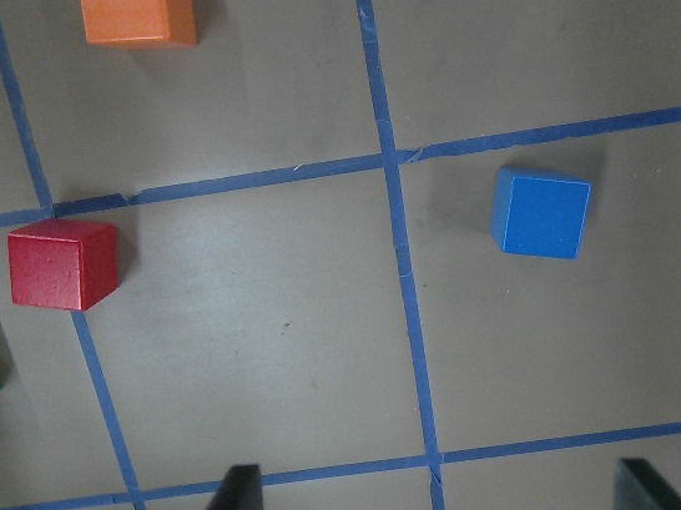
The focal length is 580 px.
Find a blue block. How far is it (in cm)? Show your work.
Pixel: (540, 206)
Endpoints: (534, 255), (545, 172)
Apparent size = √((545 − 534)² + (255 − 172)²) = 84 px
Actual size ≈ 5.1 cm
Distance = focal length × actual size / apparent size = 580 × 5.1 / 84 = 35.2 cm
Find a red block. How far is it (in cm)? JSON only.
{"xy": [62, 259], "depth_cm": 36.8}
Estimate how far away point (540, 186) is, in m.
0.352
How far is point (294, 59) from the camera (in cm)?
38.0
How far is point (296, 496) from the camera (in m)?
0.471
